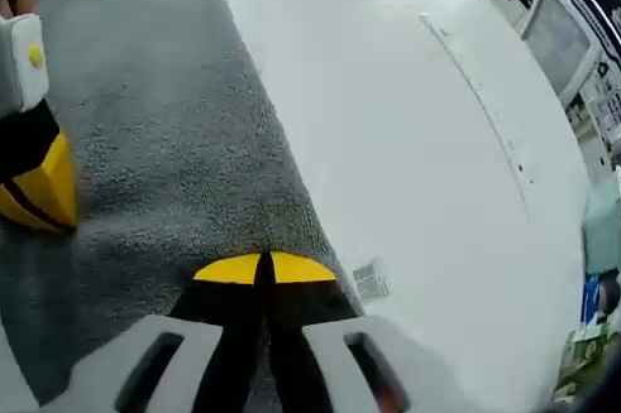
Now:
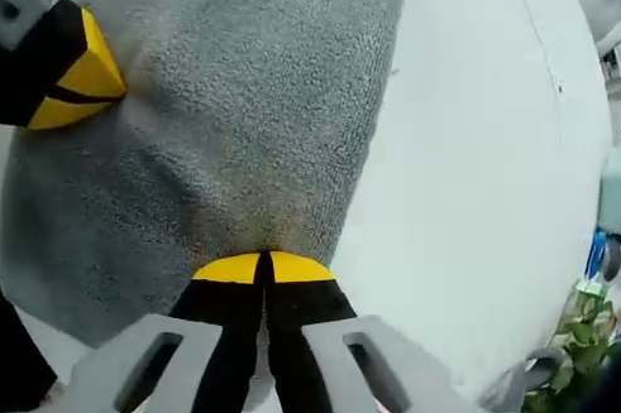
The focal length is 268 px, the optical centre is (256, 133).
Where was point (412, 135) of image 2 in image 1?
hidden
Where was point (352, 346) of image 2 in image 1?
on the gripper
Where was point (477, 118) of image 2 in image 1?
[406, 241]
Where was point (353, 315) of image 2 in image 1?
on the gripper
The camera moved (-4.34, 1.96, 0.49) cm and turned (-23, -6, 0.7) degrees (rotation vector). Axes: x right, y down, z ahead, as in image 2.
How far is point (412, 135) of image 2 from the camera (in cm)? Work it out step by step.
Same point in image 1: hidden, so can't triangulate
Depth by eye: about 13.1 cm
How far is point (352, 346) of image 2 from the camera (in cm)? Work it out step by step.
Same point in image 1: it moves with the camera, so can't triangulate
Depth by eye: about 5.0 cm
